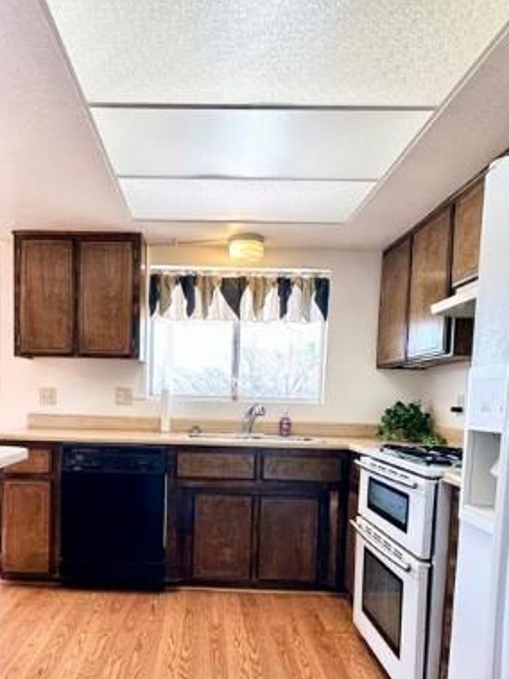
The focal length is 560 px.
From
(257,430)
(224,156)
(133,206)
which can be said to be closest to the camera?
(224,156)

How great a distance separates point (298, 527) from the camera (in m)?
3.14

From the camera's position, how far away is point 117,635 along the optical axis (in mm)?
2369

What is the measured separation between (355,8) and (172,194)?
4.67 feet

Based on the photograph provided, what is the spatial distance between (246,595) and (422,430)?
145cm

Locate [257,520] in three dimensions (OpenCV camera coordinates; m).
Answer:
(0.01, 1.07, 3.13)

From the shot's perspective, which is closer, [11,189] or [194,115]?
[194,115]

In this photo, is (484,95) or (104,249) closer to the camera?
(484,95)

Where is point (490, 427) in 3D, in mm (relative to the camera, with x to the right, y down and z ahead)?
(546, 222, 1366)

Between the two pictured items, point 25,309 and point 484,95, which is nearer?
point 484,95

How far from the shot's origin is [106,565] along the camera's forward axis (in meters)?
2.96

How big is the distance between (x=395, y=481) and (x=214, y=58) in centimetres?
165

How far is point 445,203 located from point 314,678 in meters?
2.26

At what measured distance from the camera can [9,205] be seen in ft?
9.85

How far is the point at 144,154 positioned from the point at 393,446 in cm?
183

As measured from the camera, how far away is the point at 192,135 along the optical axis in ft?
7.60

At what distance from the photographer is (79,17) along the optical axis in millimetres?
1660

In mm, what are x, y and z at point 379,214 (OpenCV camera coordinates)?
(629, -617, 3193)

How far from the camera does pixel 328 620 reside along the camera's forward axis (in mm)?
2740

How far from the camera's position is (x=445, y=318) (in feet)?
9.17

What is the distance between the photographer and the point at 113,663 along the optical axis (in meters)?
2.08

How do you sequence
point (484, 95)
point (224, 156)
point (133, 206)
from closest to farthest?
point (484, 95), point (224, 156), point (133, 206)

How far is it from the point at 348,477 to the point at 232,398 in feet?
3.39
